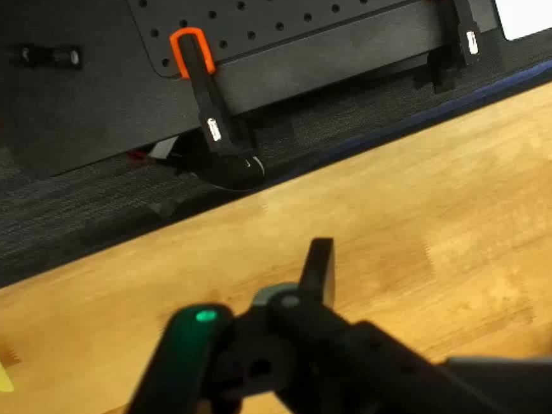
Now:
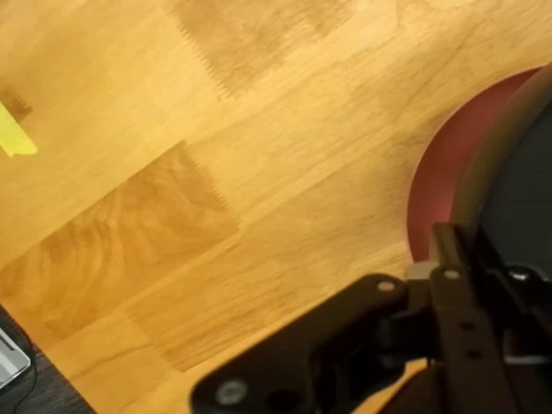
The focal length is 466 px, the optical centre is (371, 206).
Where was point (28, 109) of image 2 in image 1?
[17, 360]
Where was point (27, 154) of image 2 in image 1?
[3, 391]
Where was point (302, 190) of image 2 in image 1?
out of view
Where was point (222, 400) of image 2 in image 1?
on the gripper
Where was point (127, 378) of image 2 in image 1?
out of view
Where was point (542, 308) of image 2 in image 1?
on the gripper
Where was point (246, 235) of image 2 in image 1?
out of view
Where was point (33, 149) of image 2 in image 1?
[10, 388]
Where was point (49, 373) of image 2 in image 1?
out of view
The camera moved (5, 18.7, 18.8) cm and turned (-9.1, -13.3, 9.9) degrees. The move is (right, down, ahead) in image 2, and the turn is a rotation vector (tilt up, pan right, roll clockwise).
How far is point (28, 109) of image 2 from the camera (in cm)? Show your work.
Match in image 1: (17, 360)
Lens distortion: small
With the camera's turn undone = (17, 360) rotated by (9.1, 13.3, -9.9) degrees = (194, 308)
Disparity in y = 308 - 109 = 199 px
Pixels from centre = 308 - 206 = 102 px
Depth = (focal length * move down - pixels from centre * move ahead) / disparity = (466 * 18.7 - 102 * 18.8) / 199 = (8714.2 - 1917.6) / 199 = 6796.6 / 199 = 34.2 cm
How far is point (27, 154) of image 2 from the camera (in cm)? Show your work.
Match in image 1: (3, 391)
Lens distortion: small
With the camera's turn undone = (3, 391) rotated by (9.1, 13.3, -9.9) degrees = (190, 334)
Disparity in y = 334 - 154 = 180 px
Pixels from centre = 334 - 206 = 128 px
Depth = (focal length * move down - pixels from centre * move ahead) / disparity = (466 * 18.7 - 128 * 18.8) / 180 = (8714.2 - 2406.4) / 180 = 6307.8 / 180 = 35.0 cm
